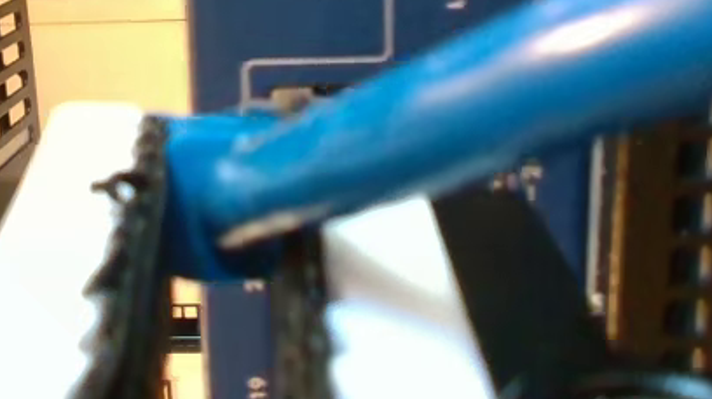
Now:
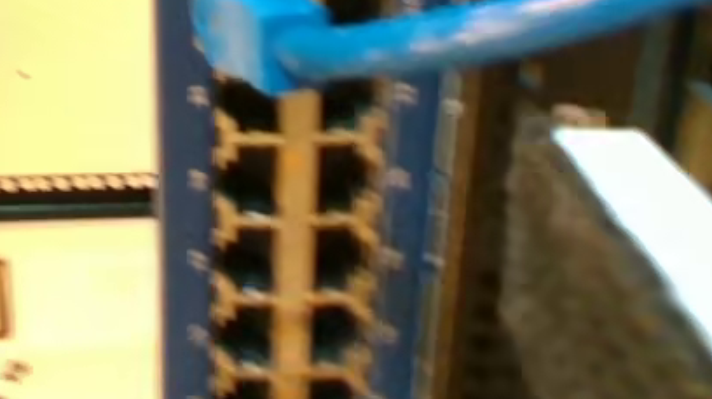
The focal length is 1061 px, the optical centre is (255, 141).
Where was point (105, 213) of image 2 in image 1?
hidden
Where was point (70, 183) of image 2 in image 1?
hidden
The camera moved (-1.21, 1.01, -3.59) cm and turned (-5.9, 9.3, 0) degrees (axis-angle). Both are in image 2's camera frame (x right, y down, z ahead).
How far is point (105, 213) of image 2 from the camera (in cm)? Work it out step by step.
Match in image 1: hidden, so can't triangulate
Depth by eye ≈ 84.3 cm
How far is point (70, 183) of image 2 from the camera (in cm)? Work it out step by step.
Match in image 1: hidden, so can't triangulate
Depth by eye ≈ 85.4 cm
